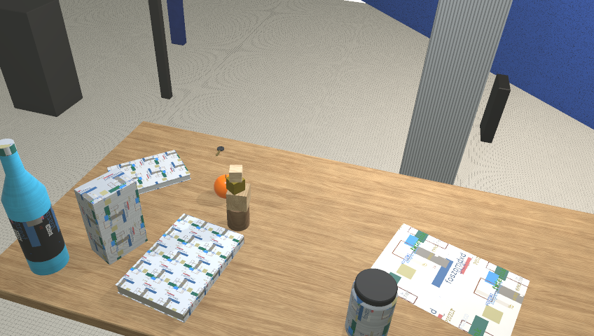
**Question:** Estimate depth: the bottle located at (31, 215).
**Answer:** 87.9 cm.

**Question:** Estimate how far from the lens the block located at (235, 186) is.
**Answer:** 102.8 cm.

**Question:** Along the viewing direction, how far away is pixel (120, 228)?
**Answer:** 98.1 cm.

**Question:** camera to pixel (398, 270) distance pls
**Answer:** 103.1 cm.

